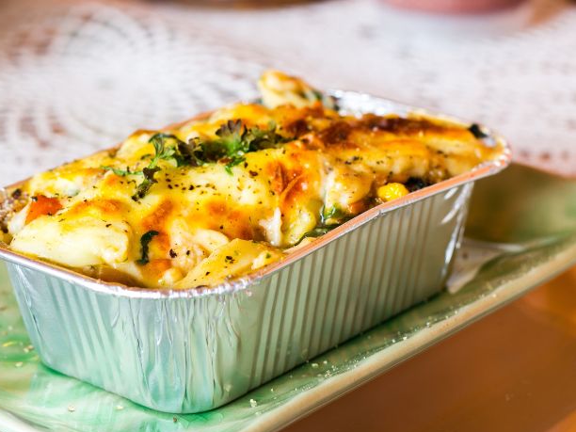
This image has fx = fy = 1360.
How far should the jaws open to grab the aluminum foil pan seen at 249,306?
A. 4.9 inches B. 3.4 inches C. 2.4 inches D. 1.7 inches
B
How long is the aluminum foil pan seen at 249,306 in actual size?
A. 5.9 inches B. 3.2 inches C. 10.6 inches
A
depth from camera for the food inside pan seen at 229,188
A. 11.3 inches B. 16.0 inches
B
